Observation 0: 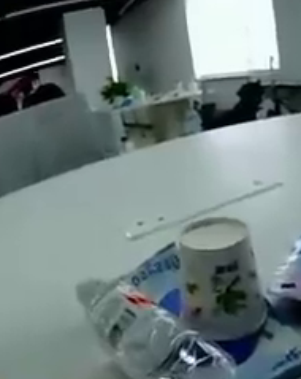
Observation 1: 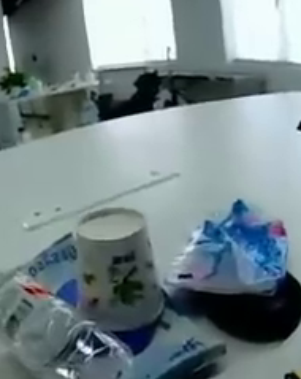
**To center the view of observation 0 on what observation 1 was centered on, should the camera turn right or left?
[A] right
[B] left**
A

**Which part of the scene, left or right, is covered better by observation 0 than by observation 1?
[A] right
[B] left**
B

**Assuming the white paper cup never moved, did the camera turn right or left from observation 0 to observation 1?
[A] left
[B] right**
B

